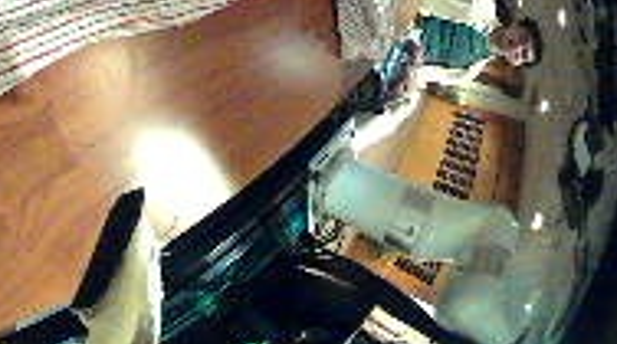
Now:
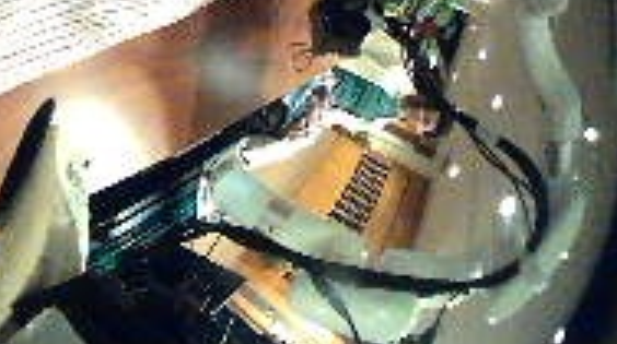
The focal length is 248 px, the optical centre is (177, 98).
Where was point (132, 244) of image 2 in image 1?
[233, 282]
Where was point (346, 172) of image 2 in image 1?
[442, 135]
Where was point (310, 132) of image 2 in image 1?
[410, 97]
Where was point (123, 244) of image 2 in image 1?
[221, 285]
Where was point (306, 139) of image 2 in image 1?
[408, 106]
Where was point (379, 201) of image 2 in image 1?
[479, 160]
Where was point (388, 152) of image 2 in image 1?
[480, 102]
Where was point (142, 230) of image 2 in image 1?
[243, 265]
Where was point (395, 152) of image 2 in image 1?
[486, 101]
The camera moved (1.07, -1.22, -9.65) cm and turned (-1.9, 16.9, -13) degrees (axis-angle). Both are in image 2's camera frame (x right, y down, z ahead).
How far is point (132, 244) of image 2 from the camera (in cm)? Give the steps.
In image 1: (233, 282)
Lens distortion: too large to triangulate
Depth by eye ≈ 39.2 cm
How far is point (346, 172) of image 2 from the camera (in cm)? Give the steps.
In image 1: (442, 135)
Lens distortion: too large to triangulate
Depth by eye ≈ 477.9 cm
